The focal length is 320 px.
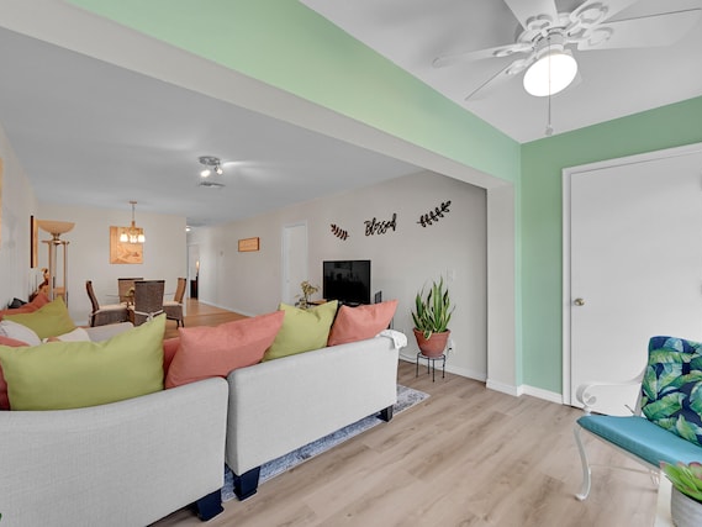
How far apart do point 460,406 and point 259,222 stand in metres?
5.46

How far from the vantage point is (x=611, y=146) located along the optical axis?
107 inches

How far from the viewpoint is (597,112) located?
2.58 m

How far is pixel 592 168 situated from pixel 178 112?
338 centimetres

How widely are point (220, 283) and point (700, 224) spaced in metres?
8.64

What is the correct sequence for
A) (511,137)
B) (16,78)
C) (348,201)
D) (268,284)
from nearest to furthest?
(16,78) < (511,137) < (348,201) < (268,284)

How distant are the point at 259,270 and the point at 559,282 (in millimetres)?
5520

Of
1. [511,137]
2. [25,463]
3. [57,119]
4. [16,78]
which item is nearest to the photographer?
[25,463]

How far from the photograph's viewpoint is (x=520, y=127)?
284 cm

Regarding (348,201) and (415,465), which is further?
(348,201)

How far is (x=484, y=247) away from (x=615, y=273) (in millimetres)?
1090

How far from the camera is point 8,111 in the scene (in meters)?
2.23

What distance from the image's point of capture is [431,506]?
1683 millimetres

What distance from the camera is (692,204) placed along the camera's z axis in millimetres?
2387

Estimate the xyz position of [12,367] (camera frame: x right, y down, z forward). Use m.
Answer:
(-1.24, 0.38, 1.11)

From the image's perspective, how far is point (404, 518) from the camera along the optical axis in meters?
1.59

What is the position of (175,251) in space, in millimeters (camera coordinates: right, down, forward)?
(-3991, -278, 7030)

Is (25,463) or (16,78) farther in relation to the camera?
(16,78)

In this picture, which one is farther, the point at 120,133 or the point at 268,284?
the point at 268,284

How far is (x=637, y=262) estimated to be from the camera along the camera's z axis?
2.60m

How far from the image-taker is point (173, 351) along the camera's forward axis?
1640 millimetres

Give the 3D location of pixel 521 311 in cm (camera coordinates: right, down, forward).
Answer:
(164, 47, 320)

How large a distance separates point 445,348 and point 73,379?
335cm
